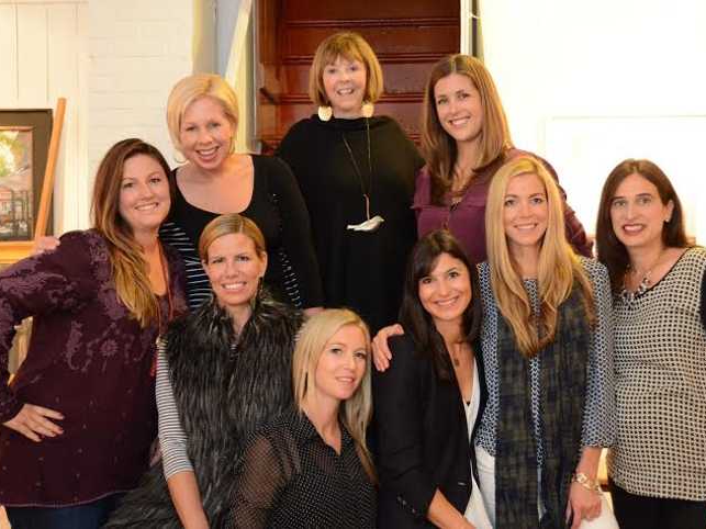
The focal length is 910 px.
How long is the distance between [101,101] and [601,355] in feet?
8.12

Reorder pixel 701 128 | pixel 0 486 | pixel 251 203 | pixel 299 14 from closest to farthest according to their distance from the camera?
pixel 0 486 → pixel 251 203 → pixel 701 128 → pixel 299 14

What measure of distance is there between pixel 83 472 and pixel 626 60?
10.1 feet

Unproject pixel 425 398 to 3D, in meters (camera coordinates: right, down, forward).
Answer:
(0.18, 0.34, 2.26)

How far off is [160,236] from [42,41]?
318cm

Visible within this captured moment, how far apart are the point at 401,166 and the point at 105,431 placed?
123cm

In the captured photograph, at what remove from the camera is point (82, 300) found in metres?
2.21

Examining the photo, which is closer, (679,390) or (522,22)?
(679,390)

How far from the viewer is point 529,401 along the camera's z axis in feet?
7.41

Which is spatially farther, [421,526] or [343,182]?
[343,182]

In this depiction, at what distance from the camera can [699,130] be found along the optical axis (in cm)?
415

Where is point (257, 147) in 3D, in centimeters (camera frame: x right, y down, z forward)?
(-47, -57, 444)

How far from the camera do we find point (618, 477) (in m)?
2.34

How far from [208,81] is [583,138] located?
2.25 meters

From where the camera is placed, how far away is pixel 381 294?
2.83 meters

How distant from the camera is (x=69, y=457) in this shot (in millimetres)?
2211

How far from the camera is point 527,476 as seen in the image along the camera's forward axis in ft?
7.33

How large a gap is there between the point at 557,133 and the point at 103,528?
2851 mm

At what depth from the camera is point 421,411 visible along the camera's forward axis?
2.26 metres

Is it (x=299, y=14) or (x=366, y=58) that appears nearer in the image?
(x=366, y=58)

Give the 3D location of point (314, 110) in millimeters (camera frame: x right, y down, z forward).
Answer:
(-207, -830, 4887)

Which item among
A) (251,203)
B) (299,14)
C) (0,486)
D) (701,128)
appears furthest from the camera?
(299,14)

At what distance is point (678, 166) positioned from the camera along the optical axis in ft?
13.6
